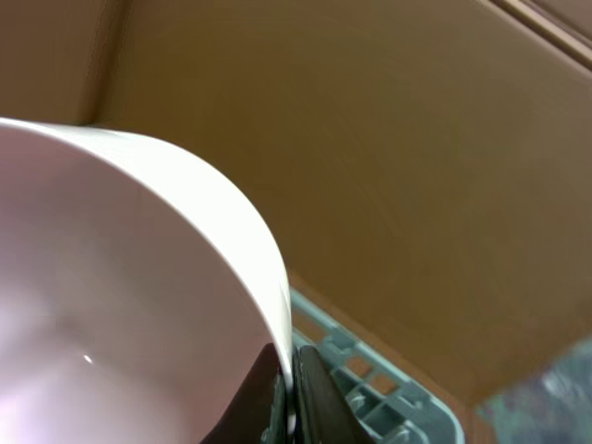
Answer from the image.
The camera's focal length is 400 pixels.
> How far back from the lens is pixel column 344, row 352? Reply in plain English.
42.9 cm from the camera.
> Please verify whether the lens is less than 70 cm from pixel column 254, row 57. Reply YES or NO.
YES
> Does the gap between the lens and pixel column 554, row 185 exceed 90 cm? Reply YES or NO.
NO
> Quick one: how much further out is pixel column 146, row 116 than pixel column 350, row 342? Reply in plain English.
Roughly 19.7 cm.
